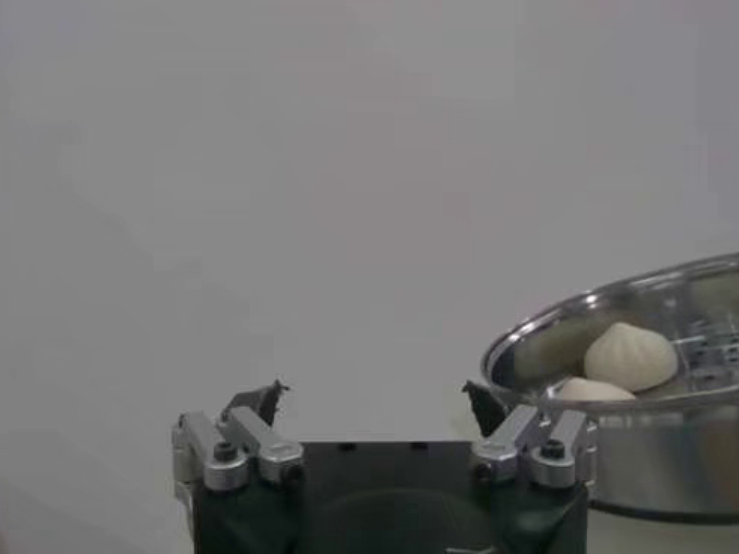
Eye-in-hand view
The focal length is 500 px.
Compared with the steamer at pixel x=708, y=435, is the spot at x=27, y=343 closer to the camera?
nope
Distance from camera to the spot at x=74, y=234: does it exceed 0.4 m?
yep
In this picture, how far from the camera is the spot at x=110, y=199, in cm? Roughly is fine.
Roughly 62 cm from the viewpoint.
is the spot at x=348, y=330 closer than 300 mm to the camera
nope
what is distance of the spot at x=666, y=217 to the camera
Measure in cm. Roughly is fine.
69 cm or so.
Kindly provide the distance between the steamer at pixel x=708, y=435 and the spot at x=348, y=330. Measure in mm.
Roughly 462 mm in a straight line.
